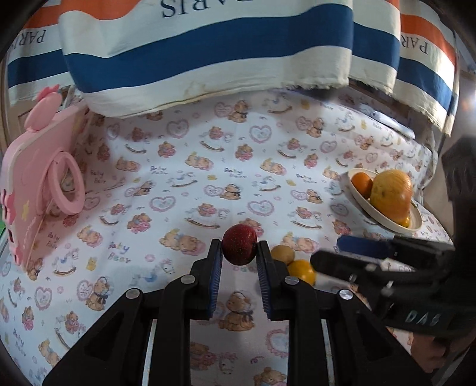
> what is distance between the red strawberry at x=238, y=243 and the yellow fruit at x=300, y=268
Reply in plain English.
It comes to 7.3 cm.
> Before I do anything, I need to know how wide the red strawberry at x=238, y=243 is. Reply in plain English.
It's about 2.2 cm across.
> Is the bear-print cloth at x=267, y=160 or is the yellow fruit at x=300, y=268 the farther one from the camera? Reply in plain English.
The bear-print cloth is more distant.
